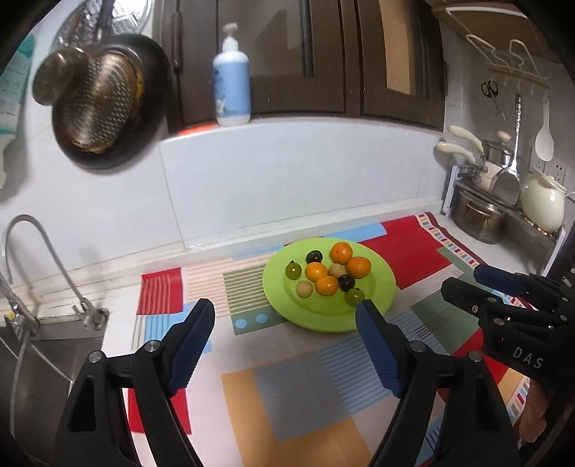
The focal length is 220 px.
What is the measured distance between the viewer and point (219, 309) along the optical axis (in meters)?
0.32

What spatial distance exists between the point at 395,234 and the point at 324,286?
0.26 meters

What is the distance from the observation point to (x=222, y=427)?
172mm

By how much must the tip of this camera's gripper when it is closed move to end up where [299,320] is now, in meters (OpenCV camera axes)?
(0.020, 0.067, 0.151)

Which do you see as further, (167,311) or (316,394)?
(167,311)

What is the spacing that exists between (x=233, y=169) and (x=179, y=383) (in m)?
0.33

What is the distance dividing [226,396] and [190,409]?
0.05 meters

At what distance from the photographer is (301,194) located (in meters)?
0.41

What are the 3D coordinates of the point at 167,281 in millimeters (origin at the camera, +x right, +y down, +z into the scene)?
(-212, 69, 356)

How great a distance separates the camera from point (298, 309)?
0.30 metres

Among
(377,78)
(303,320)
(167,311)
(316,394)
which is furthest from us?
(377,78)

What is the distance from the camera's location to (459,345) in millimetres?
225

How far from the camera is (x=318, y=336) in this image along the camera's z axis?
27.7 cm

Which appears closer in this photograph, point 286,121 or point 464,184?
point 286,121

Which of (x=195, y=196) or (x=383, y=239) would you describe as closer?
(x=195, y=196)

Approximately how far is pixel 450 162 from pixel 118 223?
0.84 meters

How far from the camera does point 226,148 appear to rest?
1.046 feet

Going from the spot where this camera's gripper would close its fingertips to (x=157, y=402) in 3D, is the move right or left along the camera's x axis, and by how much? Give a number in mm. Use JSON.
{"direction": "left", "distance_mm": 38}

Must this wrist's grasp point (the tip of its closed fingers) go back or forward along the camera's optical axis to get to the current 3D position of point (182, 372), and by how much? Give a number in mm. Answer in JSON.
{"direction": "back", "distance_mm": 61}

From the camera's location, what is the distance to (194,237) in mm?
382

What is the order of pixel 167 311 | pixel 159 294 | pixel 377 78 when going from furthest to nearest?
pixel 377 78
pixel 159 294
pixel 167 311

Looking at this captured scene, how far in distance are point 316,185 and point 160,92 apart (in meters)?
0.32

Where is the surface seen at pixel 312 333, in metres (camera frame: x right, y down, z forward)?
(0.037, 0.122, 0.281)

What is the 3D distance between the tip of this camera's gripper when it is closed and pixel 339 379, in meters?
0.17

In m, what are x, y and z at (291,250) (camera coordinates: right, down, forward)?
(0.013, 0.012, 0.412)

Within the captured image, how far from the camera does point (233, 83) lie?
10.57 inches

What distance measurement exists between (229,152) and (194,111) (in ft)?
0.38
